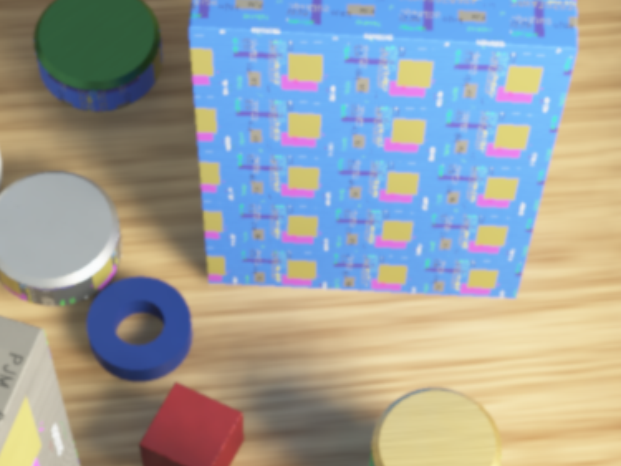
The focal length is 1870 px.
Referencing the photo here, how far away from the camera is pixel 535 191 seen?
3.598 ft

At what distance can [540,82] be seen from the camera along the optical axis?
99.5 centimetres

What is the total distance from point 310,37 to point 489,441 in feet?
0.84

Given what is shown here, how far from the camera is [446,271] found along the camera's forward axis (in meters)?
1.19

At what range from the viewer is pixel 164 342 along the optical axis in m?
1.18

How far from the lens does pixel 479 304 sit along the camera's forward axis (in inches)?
47.97

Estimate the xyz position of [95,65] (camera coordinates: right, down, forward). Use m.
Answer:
(-0.143, -0.111, 1.261)

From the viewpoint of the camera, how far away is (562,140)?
1.28m

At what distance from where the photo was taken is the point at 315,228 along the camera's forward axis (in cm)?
115.0

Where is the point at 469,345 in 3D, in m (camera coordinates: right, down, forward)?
(0.103, 0.073, 1.204)

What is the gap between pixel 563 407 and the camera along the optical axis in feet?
3.89
